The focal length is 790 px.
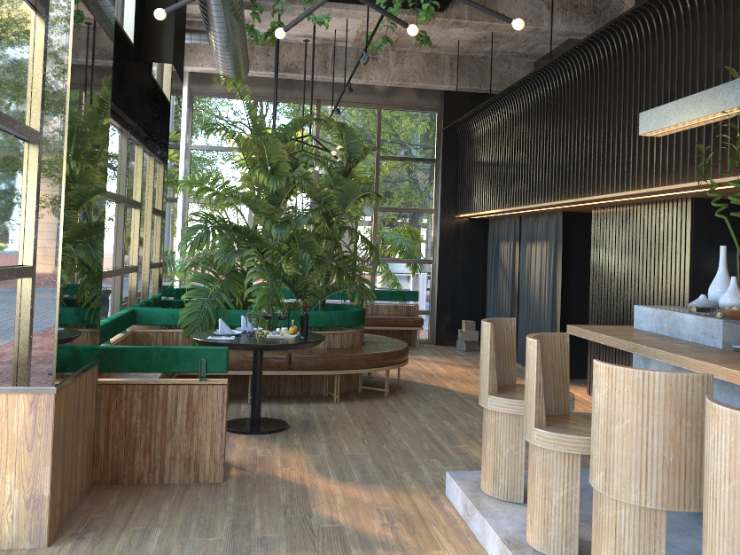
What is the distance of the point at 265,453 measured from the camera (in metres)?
5.84

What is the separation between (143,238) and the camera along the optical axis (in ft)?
25.9

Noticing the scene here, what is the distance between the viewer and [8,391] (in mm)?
3966

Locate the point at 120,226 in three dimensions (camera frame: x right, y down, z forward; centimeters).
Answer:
(-242, -50, 781)

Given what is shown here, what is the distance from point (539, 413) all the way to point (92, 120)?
9.57ft

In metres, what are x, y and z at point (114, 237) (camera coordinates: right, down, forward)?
(-2.45, -0.40, 7.71)

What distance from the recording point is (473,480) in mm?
4762

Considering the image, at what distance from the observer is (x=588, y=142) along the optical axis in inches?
291

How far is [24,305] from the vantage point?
13.0 ft

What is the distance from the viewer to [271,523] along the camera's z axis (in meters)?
4.41

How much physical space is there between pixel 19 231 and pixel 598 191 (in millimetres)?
4987

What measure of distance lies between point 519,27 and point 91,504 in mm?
3526

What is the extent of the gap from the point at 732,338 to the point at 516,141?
5.85 m

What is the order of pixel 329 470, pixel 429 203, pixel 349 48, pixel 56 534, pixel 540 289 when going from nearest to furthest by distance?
pixel 56 534, pixel 329 470, pixel 540 289, pixel 349 48, pixel 429 203

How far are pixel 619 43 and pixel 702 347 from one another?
356 cm

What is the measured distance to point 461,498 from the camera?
457 centimetres

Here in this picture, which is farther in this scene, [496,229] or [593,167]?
[496,229]

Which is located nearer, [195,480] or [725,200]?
[195,480]

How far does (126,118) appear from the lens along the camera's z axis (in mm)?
7333

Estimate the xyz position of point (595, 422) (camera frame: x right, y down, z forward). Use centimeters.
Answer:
(86, 55, 298)

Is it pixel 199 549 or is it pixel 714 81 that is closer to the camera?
pixel 199 549

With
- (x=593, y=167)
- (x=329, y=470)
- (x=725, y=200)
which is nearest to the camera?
(x=329, y=470)

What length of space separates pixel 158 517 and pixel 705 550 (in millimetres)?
3121
